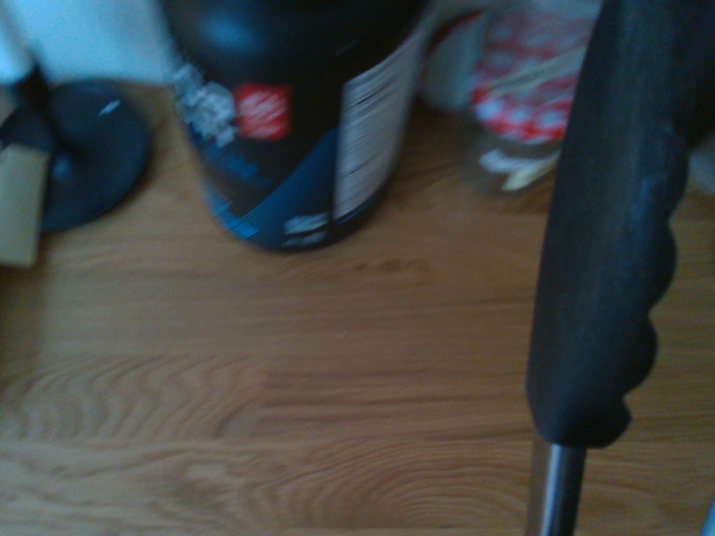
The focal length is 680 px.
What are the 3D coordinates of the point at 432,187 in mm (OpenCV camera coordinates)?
(52, -52, 473)

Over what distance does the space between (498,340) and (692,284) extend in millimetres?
137

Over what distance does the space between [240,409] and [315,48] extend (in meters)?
0.231

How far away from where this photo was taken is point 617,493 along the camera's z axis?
0.407 meters

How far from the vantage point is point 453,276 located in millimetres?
451

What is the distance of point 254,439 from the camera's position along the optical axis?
411 mm

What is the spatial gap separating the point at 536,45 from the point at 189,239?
9.76 inches

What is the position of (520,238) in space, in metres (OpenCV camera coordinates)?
(0.110, -0.016, 0.462)

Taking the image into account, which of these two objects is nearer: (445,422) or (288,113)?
(288,113)

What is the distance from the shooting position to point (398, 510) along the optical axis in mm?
400

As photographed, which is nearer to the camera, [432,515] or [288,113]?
[288,113]

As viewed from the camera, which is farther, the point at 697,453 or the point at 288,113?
the point at 697,453

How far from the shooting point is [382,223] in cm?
46.2

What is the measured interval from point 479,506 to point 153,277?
24.8 centimetres

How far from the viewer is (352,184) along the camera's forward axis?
1.290 feet

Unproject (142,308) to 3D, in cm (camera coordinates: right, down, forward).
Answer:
(-13.8, 3.0, 43.6)

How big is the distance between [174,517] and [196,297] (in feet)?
0.435

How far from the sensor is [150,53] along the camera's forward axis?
1.553ft

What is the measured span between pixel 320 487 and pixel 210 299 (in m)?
0.136

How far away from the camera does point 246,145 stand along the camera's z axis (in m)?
0.338

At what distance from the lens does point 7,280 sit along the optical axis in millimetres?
439
